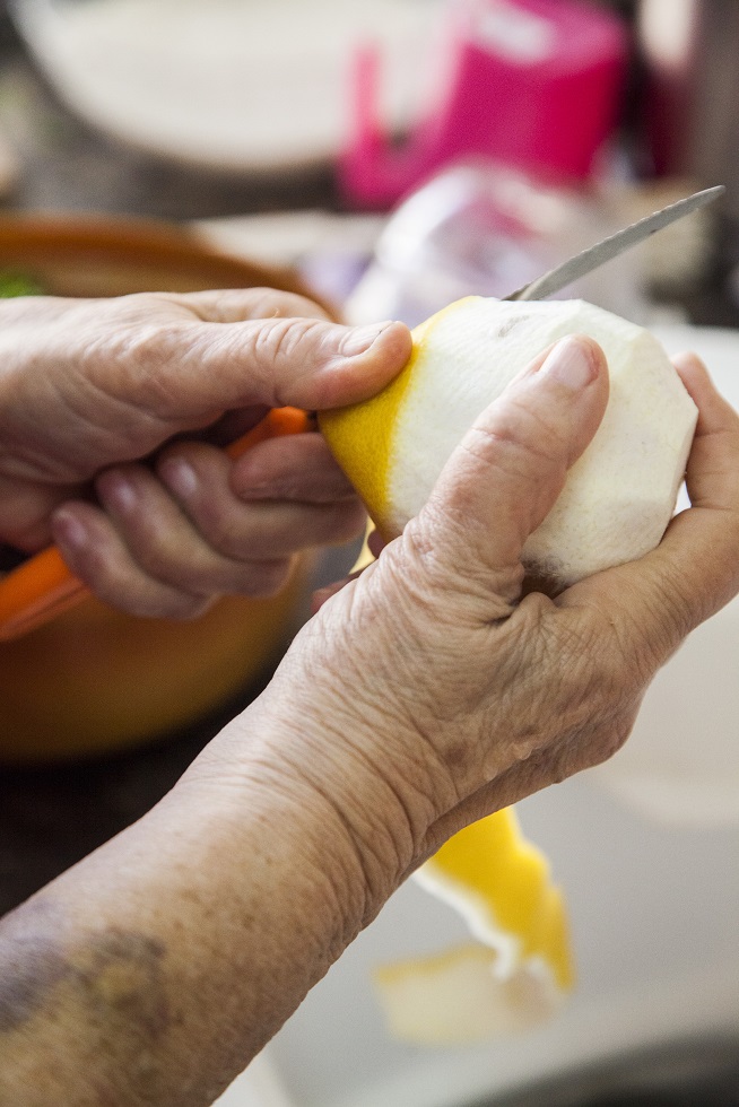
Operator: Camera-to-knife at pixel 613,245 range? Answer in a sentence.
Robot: The estimated depth of the knife at pixel 613,245 from the camera is 0.364 m.
